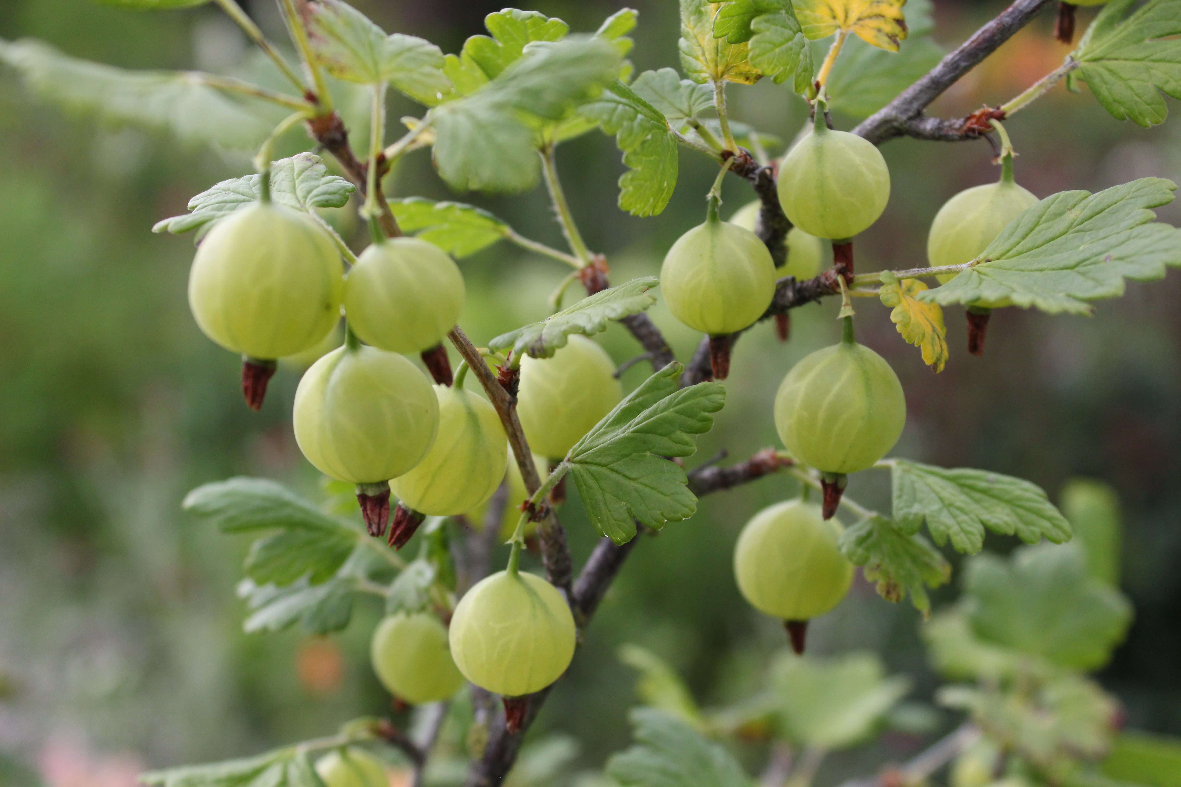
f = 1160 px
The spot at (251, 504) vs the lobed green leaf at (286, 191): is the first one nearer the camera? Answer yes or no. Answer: no
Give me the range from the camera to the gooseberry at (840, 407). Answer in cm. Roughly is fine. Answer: ~14 cm
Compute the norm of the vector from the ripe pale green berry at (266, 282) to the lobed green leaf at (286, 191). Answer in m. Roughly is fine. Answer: ~0.03 m
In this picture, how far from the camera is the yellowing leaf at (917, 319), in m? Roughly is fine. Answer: ~0.14 m
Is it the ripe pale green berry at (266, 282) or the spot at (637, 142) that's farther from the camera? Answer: the spot at (637, 142)
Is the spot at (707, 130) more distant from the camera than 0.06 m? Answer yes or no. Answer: yes
